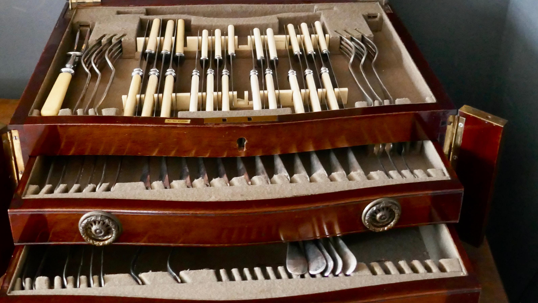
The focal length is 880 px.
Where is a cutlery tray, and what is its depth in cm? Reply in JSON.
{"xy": [232, 196], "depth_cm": 90.6}
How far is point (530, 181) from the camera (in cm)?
120.2
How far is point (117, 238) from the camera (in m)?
0.91
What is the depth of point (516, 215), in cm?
124.5
